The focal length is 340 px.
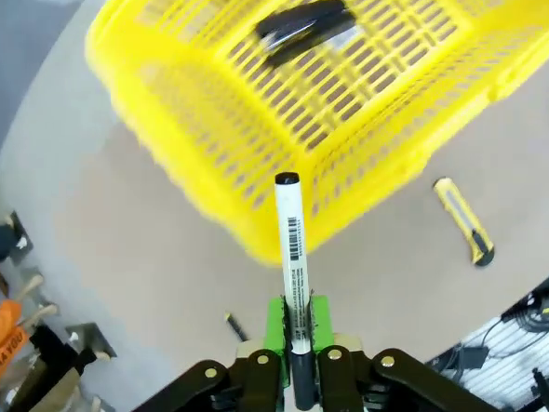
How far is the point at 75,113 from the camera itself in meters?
1.43

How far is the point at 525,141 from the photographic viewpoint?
0.35 meters

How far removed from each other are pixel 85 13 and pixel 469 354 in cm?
198.0

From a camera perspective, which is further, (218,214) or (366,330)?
(366,330)

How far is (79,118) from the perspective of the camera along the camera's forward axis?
1.44 metres

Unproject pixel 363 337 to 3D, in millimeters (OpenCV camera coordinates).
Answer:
(137, 201, 479)

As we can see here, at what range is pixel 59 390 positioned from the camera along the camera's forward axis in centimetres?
153.7

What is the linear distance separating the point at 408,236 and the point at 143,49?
37.8cm

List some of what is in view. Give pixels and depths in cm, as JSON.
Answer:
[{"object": "marker", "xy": [290, 252], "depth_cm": 12.6}]

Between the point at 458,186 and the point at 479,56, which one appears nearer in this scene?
the point at 479,56

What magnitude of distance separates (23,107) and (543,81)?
218.2 centimetres

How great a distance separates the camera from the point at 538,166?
1.158 ft

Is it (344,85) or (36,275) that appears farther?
(36,275)

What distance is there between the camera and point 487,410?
0.216 ft

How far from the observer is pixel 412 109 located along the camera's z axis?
274mm

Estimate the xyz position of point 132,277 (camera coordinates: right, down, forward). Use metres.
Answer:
(-0.243, 0.121, 0.532)

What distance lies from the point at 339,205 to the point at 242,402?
0.17 metres

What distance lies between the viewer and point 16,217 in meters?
1.75
